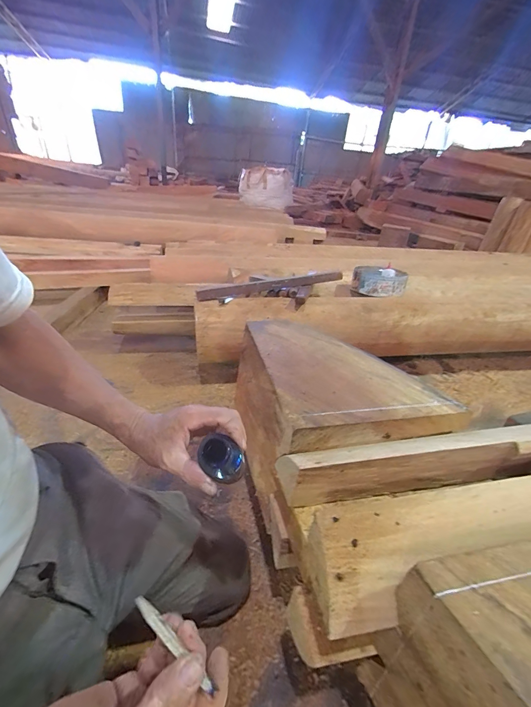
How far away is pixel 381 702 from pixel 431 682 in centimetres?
12.6

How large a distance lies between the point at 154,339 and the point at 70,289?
60.9 cm

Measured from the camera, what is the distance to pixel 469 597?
263mm

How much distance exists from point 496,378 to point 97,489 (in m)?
1.620

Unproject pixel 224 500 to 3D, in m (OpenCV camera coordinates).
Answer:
(-0.101, 0.357, 0.750)

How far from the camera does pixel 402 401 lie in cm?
51.0

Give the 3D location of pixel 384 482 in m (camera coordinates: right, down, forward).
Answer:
(0.169, 0.183, 0.440)

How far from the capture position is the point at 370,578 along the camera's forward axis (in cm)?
31.1

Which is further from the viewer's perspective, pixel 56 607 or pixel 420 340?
pixel 420 340

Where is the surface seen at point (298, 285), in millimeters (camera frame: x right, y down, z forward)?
(126, -259, 1179)

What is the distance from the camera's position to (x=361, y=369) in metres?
0.591

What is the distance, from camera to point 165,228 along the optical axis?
7.648ft

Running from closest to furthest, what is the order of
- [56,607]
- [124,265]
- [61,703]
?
[61,703] < [56,607] < [124,265]

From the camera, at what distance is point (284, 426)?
461 mm

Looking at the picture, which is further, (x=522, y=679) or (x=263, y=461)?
(x=263, y=461)

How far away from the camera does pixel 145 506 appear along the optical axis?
46.9cm

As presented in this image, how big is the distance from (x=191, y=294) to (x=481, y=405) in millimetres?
1227

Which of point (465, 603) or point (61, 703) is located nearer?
point (61, 703)

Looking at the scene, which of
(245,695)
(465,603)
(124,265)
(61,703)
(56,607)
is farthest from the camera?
(124,265)

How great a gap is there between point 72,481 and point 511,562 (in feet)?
1.691

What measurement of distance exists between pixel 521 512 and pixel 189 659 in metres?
0.389

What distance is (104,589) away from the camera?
38.3cm

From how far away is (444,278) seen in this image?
180.3 cm
